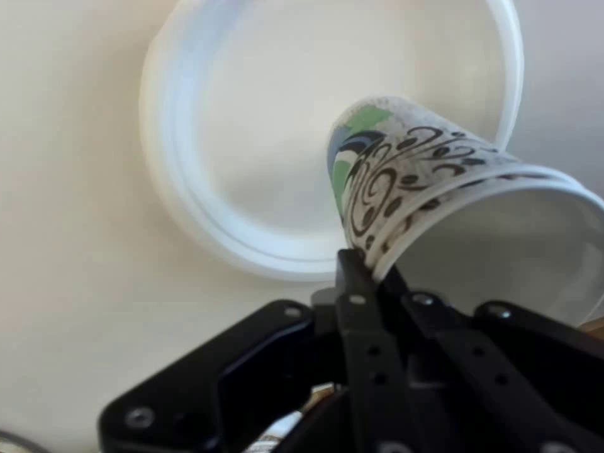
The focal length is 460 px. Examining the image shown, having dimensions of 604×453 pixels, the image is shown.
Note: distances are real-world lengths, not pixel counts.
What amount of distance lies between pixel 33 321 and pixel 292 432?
29.9 centimetres

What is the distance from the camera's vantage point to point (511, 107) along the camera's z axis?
30.0 cm

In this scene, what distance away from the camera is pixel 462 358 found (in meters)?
0.10

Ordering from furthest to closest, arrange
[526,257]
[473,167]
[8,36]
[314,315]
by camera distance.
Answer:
[8,36] → [526,257] → [473,167] → [314,315]

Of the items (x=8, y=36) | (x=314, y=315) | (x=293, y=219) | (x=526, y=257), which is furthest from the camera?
(x=293, y=219)

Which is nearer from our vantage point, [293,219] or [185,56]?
[185,56]

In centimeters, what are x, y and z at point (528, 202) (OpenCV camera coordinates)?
(8.7, -0.9, 18.3)

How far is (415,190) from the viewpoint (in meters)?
0.15

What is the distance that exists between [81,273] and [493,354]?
0.28 meters

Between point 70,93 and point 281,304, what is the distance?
0.20 meters

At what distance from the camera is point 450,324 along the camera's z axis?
4.50 inches

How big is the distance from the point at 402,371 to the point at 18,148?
0.25 m

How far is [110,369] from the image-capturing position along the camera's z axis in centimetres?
35.4

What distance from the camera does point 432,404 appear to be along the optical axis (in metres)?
0.09

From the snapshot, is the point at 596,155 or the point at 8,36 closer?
the point at 8,36

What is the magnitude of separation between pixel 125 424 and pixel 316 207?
0.800 ft

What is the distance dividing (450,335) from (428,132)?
9.9 cm

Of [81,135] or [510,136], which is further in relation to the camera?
[510,136]

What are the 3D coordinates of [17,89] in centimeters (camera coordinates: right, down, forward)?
(-15.2, -7.4, 24.0)

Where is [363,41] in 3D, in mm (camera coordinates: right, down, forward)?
(34, -105, 264)

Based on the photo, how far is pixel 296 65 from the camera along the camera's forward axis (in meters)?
0.26

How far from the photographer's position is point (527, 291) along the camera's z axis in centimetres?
19.5

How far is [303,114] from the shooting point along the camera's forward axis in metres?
0.28
